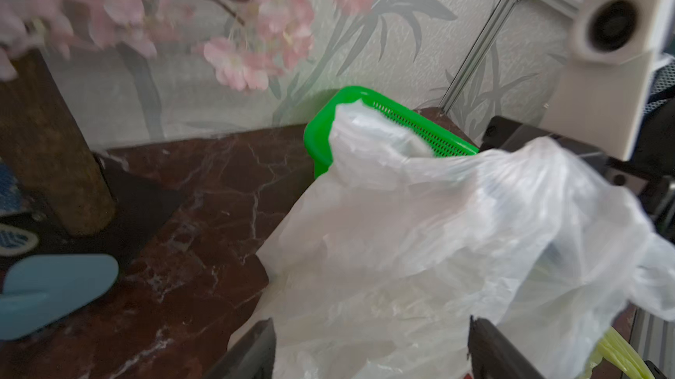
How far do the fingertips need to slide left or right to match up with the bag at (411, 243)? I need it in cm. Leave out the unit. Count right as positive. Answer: 1.8
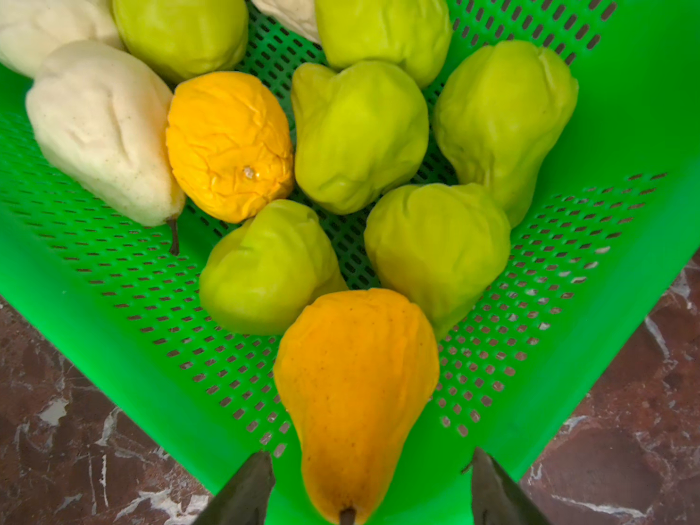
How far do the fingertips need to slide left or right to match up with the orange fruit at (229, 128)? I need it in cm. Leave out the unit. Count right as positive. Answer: -6.8
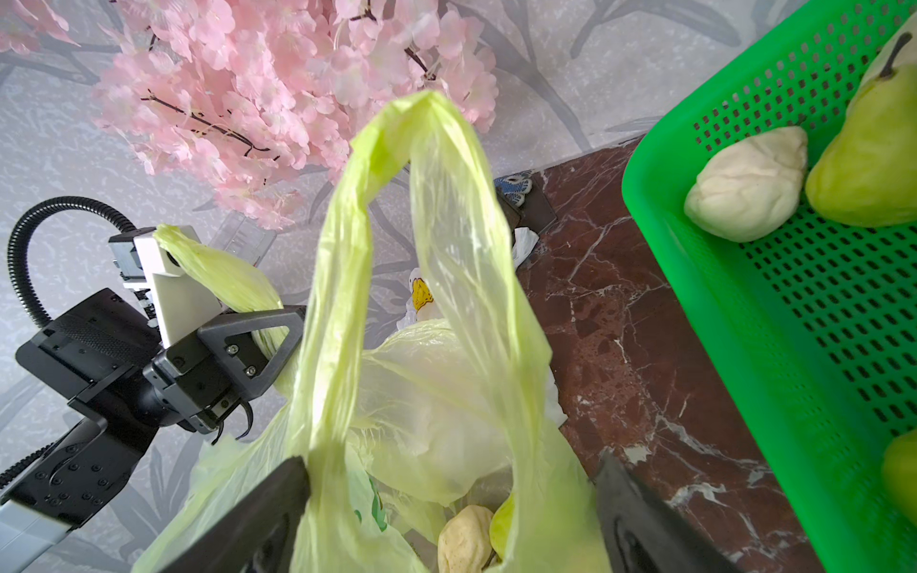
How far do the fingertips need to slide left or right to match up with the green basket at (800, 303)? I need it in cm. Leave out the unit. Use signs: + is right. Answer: 25.8
